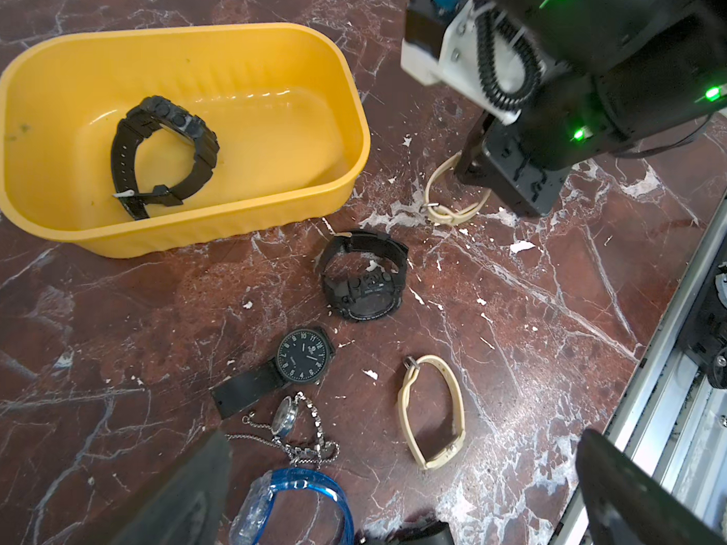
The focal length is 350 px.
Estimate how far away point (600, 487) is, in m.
0.08
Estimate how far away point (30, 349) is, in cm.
24.5
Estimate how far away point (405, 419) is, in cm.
25.8
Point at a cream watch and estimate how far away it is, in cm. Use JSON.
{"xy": [413, 364], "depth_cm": 27.6}
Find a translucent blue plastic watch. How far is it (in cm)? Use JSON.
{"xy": [289, 479], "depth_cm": 22.4}
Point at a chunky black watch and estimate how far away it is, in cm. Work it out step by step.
Position in the image: (154, 114)
Opposite edges: (116, 190), (201, 119)
Apparent span = √((201 - 116)² + (190 - 119)²) = 111 px
True span ≈ 8.4 cm
Distance from the camera = focal length × true span / apparent span = 350 × 8.4 / 111 = 26.5 cm
